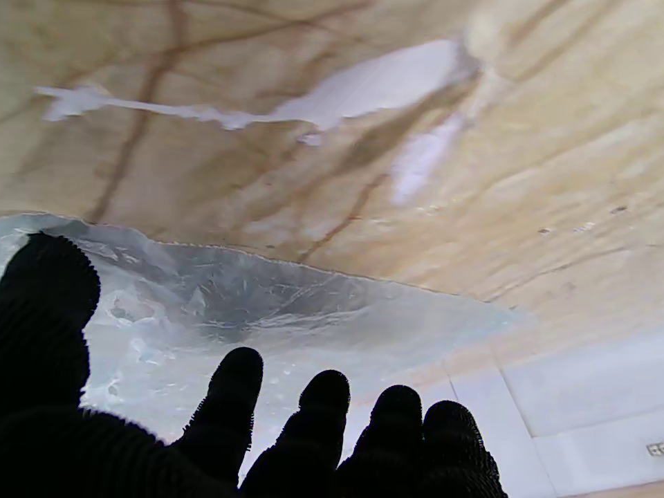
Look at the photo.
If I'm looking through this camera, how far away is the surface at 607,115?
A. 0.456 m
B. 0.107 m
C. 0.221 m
B
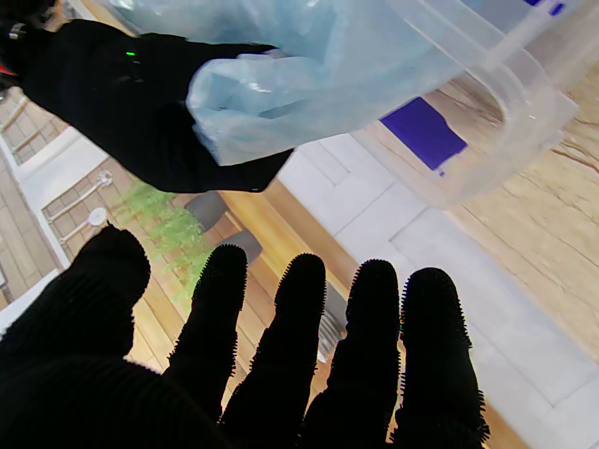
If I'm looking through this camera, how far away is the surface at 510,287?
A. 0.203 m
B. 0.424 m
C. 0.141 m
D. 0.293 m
B
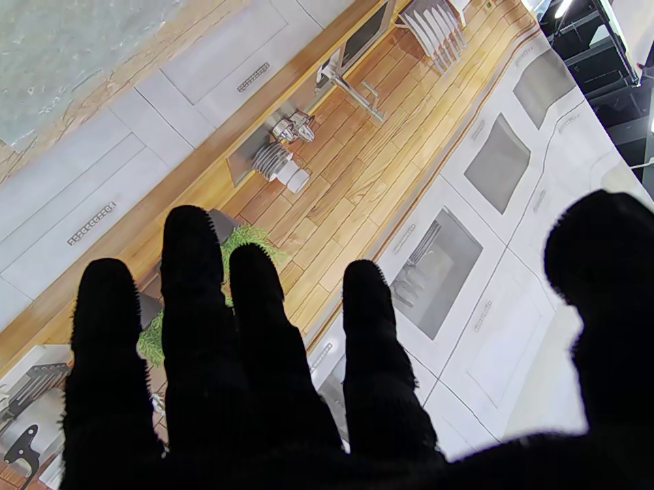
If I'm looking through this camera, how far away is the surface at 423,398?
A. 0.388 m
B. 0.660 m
B
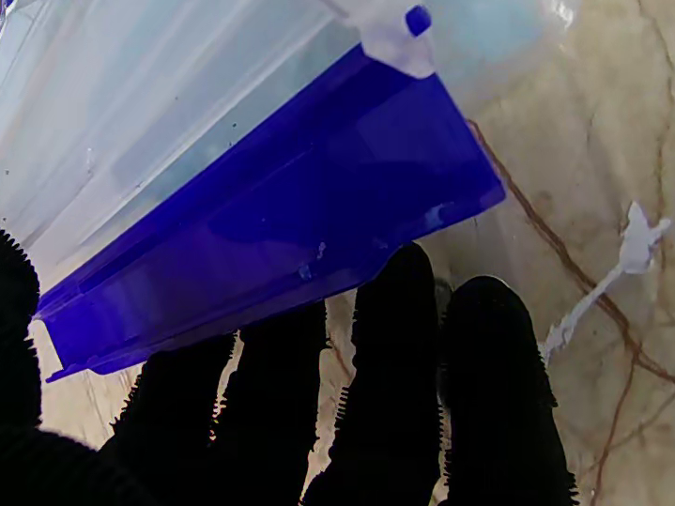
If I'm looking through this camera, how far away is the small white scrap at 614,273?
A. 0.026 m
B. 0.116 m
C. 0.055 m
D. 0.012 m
B
